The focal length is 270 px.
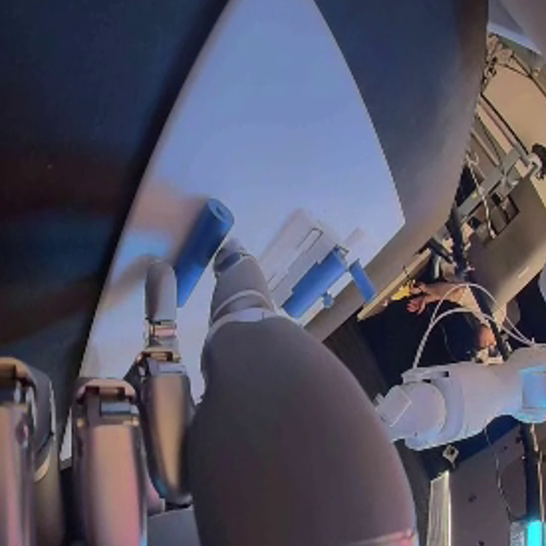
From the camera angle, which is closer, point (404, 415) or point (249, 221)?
point (249, 221)

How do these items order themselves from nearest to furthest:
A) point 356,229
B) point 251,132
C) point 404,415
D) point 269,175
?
1. point 251,132
2. point 269,175
3. point 356,229
4. point 404,415

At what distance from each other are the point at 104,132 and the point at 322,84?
0.305 feet

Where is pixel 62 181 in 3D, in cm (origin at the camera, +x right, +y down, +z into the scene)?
(-6.8, -2.9, 7.1)

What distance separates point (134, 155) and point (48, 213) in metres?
0.035

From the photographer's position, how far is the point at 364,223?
0.908ft

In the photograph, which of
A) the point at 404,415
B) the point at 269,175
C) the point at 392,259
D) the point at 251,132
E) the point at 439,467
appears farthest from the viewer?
the point at 439,467

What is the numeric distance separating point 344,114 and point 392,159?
9.9cm

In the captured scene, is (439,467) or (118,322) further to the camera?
(439,467)

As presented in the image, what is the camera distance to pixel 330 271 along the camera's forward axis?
21.3 cm

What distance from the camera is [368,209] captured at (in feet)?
0.848

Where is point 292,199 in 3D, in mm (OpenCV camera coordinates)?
(13, -36, 167)

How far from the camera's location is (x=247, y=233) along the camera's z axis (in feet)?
0.528

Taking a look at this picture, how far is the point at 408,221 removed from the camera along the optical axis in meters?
0.413

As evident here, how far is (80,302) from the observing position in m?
0.108

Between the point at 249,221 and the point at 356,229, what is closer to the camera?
the point at 249,221

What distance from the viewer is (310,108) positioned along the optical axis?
0.402 feet

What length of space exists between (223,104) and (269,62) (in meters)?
0.021

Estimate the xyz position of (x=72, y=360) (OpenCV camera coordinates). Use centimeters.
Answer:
(-12.2, 3.8, 12.8)

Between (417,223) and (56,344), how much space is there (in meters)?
0.535

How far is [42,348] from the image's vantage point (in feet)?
0.345

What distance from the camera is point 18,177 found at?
0.191 ft
